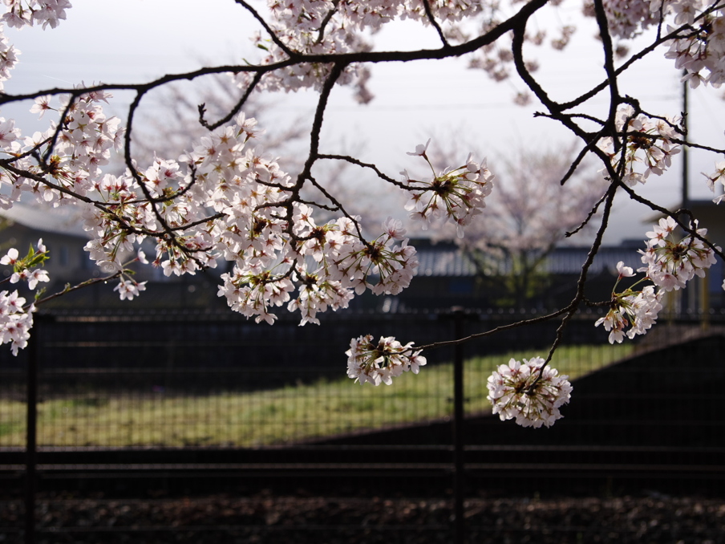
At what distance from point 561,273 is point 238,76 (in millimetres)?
16845

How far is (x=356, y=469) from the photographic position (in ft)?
12.5

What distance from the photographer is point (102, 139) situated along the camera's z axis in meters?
1.70

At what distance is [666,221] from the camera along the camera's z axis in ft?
5.19

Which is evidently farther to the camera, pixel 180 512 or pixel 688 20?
pixel 180 512

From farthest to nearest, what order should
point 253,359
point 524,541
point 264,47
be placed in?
point 253,359
point 524,541
point 264,47

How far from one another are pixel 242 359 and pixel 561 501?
7.23ft

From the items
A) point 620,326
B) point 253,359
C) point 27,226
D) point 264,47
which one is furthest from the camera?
point 27,226

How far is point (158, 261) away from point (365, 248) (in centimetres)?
67

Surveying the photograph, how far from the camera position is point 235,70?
4.29 feet

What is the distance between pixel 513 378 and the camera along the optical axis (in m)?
1.70

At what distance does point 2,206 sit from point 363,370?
0.98 metres

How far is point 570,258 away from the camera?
23020 mm

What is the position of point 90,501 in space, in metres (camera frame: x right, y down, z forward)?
(-1.70, 1.43, 4.14)

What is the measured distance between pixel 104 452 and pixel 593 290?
13.7 m

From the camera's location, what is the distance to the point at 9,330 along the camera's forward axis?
1880mm

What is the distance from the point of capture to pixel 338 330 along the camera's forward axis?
503cm

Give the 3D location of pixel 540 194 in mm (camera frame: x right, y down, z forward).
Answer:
(5359, -2334, 20011)

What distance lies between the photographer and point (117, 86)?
1.30 metres

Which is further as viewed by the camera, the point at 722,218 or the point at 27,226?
the point at 27,226

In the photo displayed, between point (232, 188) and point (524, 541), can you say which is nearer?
point (232, 188)

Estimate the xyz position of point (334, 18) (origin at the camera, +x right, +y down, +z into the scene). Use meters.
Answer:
(-0.10, -0.89, 2.32)

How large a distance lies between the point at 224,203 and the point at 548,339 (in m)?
3.19
